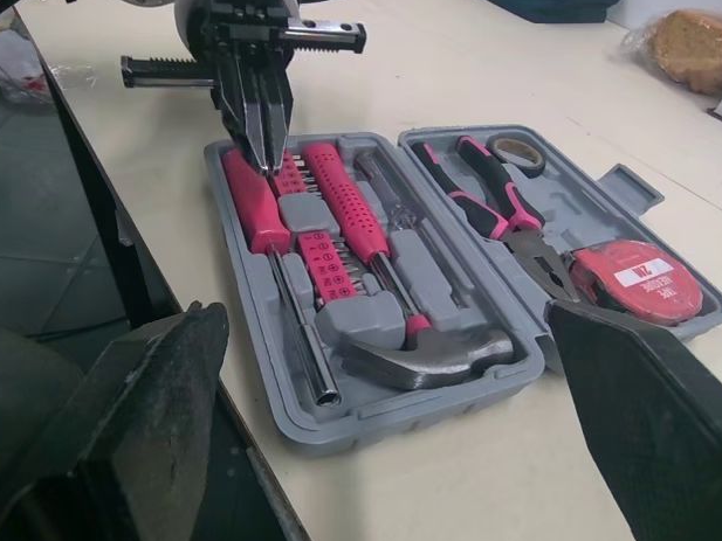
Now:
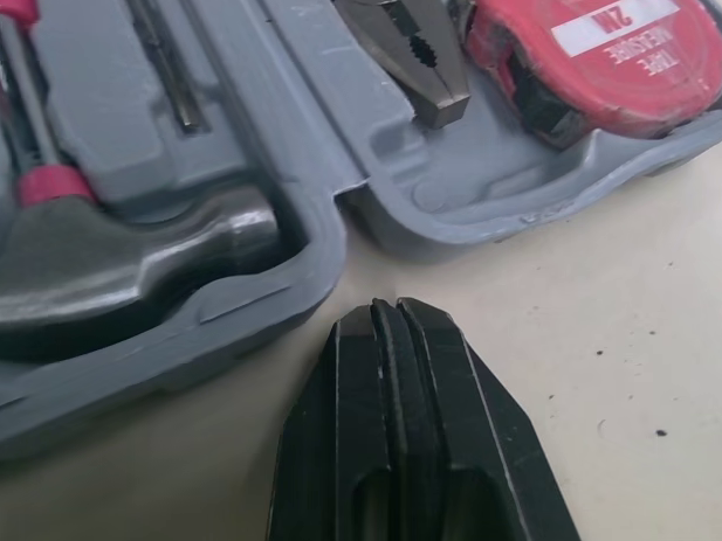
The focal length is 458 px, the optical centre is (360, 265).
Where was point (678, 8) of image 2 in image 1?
[673, 268]
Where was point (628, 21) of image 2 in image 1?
[650, 272]
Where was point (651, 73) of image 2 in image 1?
[664, 297]
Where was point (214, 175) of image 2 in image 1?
[477, 325]
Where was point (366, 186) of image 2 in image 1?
[546, 335]
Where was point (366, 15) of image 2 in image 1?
[528, 262]
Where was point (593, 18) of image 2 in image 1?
[633, 270]
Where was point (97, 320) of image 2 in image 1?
[456, 374]
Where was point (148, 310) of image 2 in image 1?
[472, 373]
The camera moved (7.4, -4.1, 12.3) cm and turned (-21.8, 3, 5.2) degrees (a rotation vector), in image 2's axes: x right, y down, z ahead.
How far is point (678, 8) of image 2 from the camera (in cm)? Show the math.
Match in image 1: (673, 268)
Lens distortion: small
With the camera's turn undone = (673, 268) rotated by (21.8, -3, -5.2) degrees = (654, 59)
Shift in y = 59 − 8 = 51 px
Pixels from centre = 59 − 265 = -206 px
Depth = (focal length × move down − pixels from centre × move ahead) ÷ shift = (458 × (-4.1) − (-206) × 12.3) ÷ 51 = (-1877.8 − (-2533.8)) ÷ 51 = 656 ÷ 51 = 12.9 cm
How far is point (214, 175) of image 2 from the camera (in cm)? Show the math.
Match in image 1: (477, 325)
Lens distortion: small
With the camera's turn undone = (477, 325) rotated by (21.8, -3, -5.2) degrees = (451, 138)
Shift in x = 451 − 214 = 237 px
Pixels from centre = 451 − 360 = 91 px
Depth = (focal length × move right − pixels from centre × move ahead) ÷ shift = (458 × 7.4 − 91 × 12.3) ÷ 237 = (3389.2 − 1119.3) ÷ 237 = 2269.9 ÷ 237 = 9.6 cm
